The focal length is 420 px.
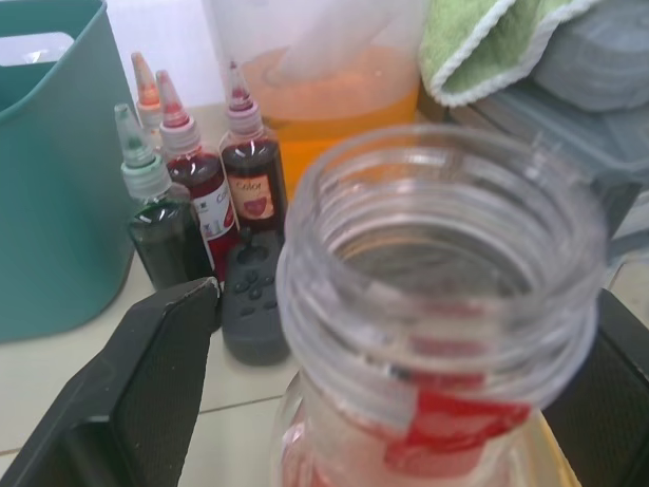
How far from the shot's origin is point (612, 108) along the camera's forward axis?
9.83 inches

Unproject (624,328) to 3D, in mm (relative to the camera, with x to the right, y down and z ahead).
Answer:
(49, 14, 69)

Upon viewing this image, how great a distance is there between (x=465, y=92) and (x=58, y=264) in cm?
27.6

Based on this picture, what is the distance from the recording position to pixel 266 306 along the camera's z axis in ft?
0.771

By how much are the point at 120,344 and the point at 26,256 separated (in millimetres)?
199

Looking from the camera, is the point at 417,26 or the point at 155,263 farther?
the point at 417,26

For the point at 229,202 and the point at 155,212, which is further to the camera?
the point at 229,202

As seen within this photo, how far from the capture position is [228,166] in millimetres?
264

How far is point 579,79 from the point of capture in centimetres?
24.4

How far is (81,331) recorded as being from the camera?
27.3 centimetres

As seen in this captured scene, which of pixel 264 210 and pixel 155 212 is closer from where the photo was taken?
pixel 155 212

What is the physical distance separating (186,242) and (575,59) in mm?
244

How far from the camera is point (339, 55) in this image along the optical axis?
0.274 metres

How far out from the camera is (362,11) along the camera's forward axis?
0.856 ft

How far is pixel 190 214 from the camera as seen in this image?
8.97 inches

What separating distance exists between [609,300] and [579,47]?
225 mm

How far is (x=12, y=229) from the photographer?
20.5 cm

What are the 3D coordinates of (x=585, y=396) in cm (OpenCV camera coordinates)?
(4.4, 2.6, 7.1)

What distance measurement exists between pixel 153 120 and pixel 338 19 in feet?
0.425

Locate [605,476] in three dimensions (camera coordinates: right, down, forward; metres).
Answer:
(0.045, 0.037, 0.066)

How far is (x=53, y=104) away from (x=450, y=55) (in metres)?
0.236
